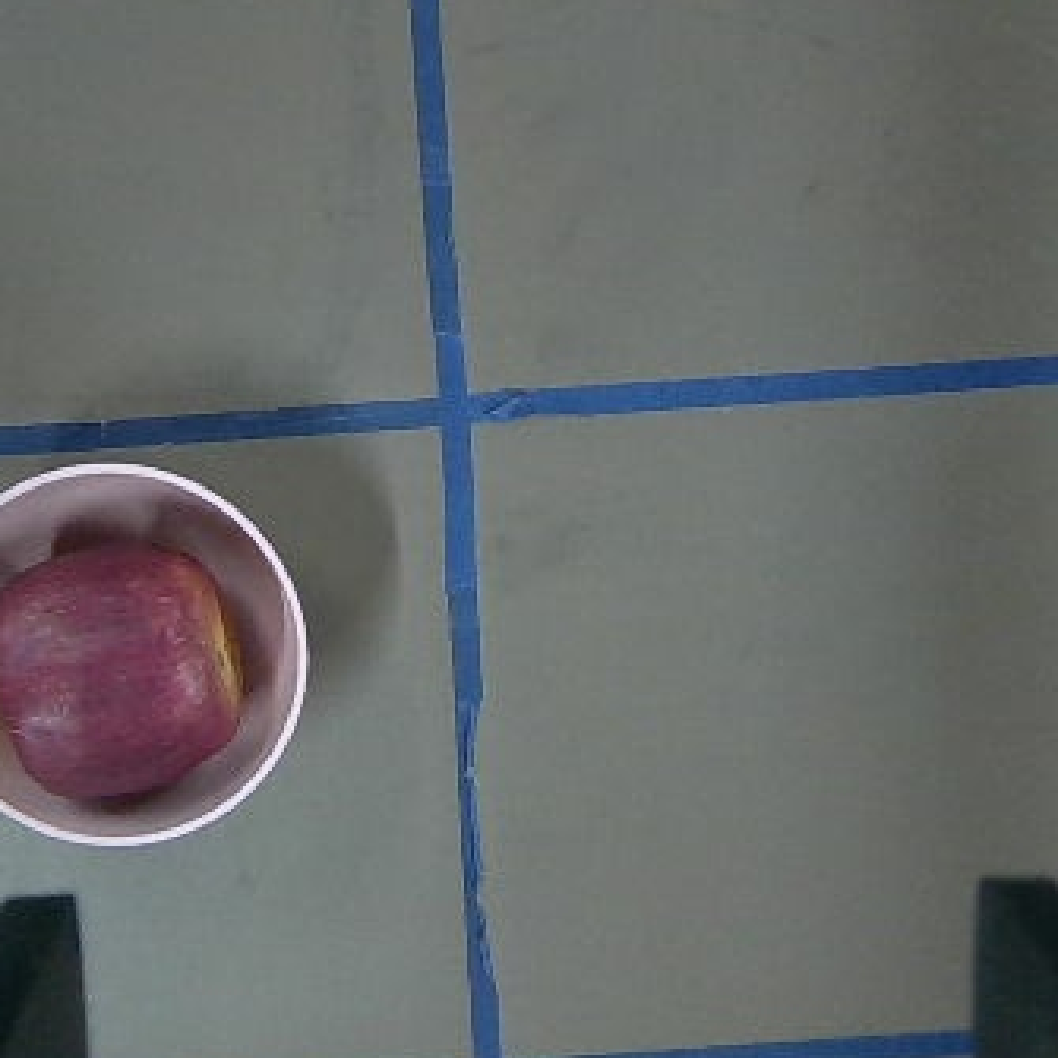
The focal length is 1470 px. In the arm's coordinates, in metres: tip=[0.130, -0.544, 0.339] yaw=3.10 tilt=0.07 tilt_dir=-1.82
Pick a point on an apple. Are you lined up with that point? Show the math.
Apple: at (112, 649)
Where the gripper would land: (442, 523)
Gap right in the image: about -0.102 m
Gap up in the image: about -0.028 m
Image right, in the arm's axes = (cos(yaw), sin(yaw)) = (cos(3.10), sin(3.10)) = (-0.999, 0.042)
Image up, in the arm's axes = (-sin(yaw), cos(yaw)) = (-0.042, -0.999)
Move = gap right * image right + gap up * image up = -0.102 * (-0.999, 0.042) + (-0.028) * (-0.042, -0.999) = (0.103, 0.024) m
Target = tip + move = (0.130, -0.544) + (0.103, 0.024) = (0.233, -0.520) m
Length of the move = sqrt(0.103^2 + 0.024^2) = 0.106 m
Lined up (within 0.02 m)? 0.106 >= 0.02, so no
